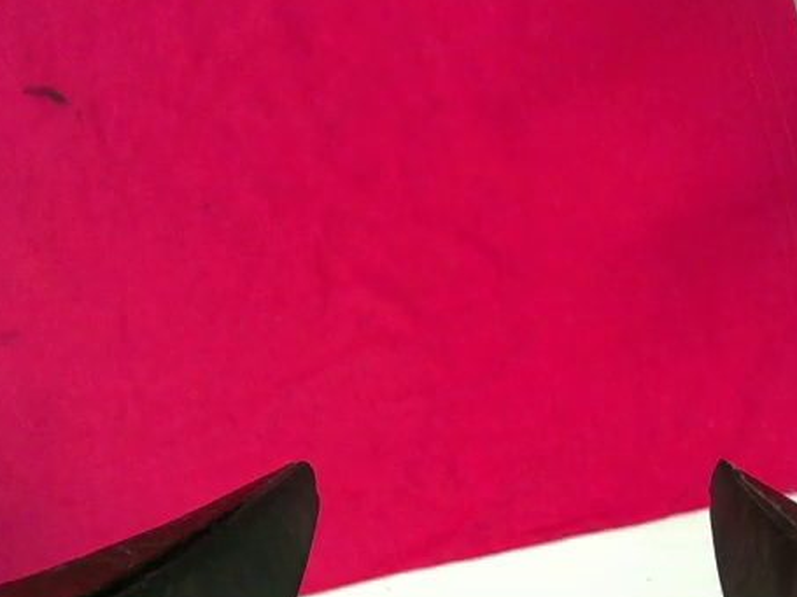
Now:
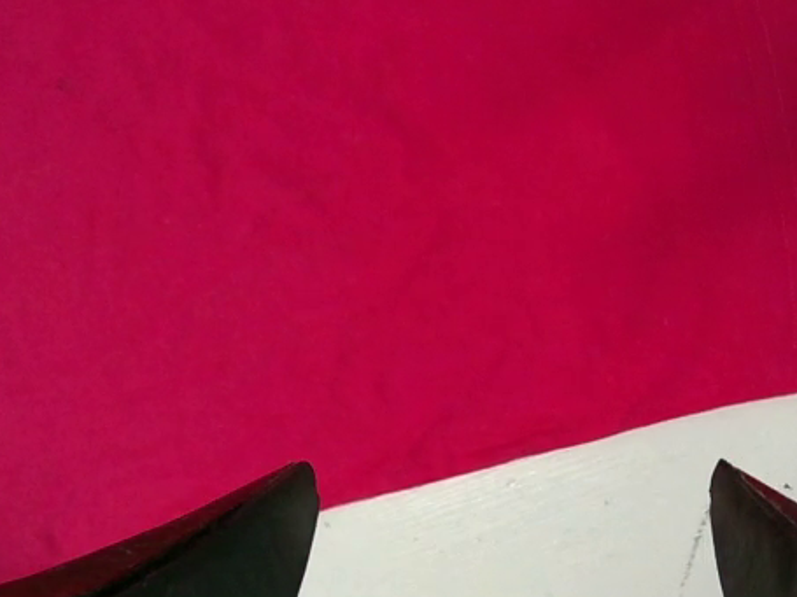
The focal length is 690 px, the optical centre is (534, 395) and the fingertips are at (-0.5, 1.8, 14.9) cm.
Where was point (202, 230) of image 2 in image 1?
[310, 329]
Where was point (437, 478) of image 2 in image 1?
[497, 552]
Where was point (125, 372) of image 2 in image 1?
[221, 445]
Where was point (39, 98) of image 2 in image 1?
[186, 218]
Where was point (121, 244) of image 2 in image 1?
[237, 337]
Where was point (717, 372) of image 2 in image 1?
[753, 467]
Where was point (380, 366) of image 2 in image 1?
[454, 451]
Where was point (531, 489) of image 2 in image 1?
[582, 565]
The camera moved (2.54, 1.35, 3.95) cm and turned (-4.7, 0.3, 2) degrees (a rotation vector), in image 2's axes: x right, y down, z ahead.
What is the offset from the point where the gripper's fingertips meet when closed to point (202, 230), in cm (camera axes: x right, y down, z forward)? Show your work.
Same point in image 1: (310, 329)
Lens distortion: small
Corrected for the turn = (310, 329) rotated by (4.7, -0.3, -2) degrees = (300, 279)
Shift in x = 300 − 202 = 98 px
Pixels from centre = 300 − 534 = -234 px
Depth = (focal length × move right − pixels from centre × move ahead) ÷ shift = (690 × 2.54 − (-234) × 3.95) ÷ 98 = (1752.6 − (-924.3)) ÷ 98 = 2676.9 ÷ 98 = 27.3 cm
Right of the camera = (x − centre x) × depth ÷ focal length = (202 − 534) × 27.3 ÷ 690 = -13.1 cm
Down from the camera = (y − centre y) × depth ÷ focal length = (230 − 395) × 27.3 ÷ 690 = -6.5 cm
From the fingertips = (right, down, depth) − fingertips = (-13.1, -6.5, 27.3) − (-0.5, 1.8, 14.9) = (-12.6, -8.3, 12.4) cm
Between the fingers? no
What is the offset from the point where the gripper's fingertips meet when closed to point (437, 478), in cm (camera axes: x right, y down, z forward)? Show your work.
Same point in image 1: (497, 552)
Lens distortion: small
Corrected for the turn = (497, 552) rotated by (4.7, -0.3, -2) degrees = (498, 495)
Shift in x = 498 − 437 = 61 px
Pixels from centre = 498 − 534 = -36 px
Depth = (focal length × move right − pixels from centre × move ahead) ÷ shift = (690 × 2.54 − (-36) × 3.95) ÷ 61 = (1752.6 − (-142.2)) ÷ 61 = 1894.8 ÷ 61 = 31.1 cm
Right of the camera = (x − centre x) × depth ÷ focal length = (437 − 534) × 31.1 ÷ 690 = -4.4 cm
Down from the camera = (y − centre y) × depth ÷ focal length = (478 − 395) × 31.1 ÷ 690 = 3.7 cm
From the fingertips = (right, down, depth) − fingertips = (-4.4, 3.7, 31.1) − (-0.5, 1.8, 14.9) = (-3.9, 1.9, 16.2) cm
Between the fingers? no
